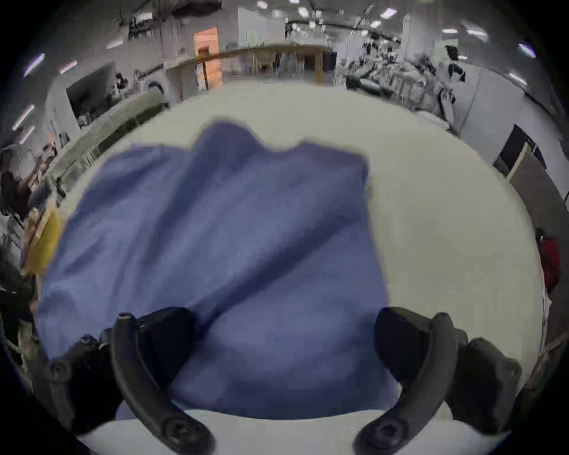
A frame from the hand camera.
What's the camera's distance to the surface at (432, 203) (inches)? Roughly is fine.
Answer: 6in
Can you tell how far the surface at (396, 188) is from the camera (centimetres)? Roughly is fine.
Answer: 16cm
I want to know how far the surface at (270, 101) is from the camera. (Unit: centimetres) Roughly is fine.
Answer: 36cm
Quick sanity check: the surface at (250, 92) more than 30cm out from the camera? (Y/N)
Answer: Y
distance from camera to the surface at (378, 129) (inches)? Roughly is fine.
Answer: 11in
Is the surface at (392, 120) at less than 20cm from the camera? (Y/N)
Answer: N
